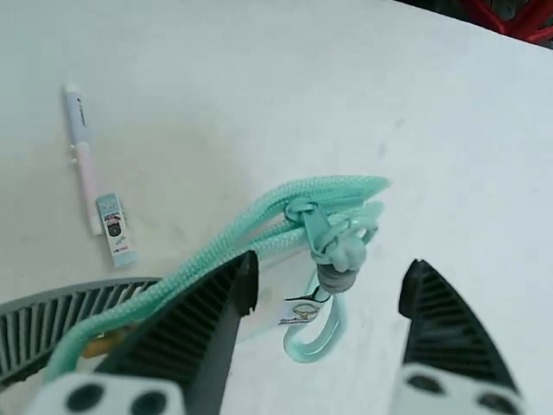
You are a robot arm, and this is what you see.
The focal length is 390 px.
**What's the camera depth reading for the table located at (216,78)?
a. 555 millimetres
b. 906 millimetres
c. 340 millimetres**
c. 340 millimetres

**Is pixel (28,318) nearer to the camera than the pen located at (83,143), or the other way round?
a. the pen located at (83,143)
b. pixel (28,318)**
b. pixel (28,318)

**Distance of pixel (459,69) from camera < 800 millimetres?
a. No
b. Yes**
b. Yes

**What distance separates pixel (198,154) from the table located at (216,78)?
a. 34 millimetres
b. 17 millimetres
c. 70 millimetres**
c. 70 millimetres

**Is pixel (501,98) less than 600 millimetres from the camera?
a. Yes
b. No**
a. Yes

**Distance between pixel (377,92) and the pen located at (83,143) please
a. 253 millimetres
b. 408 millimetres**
a. 253 millimetres

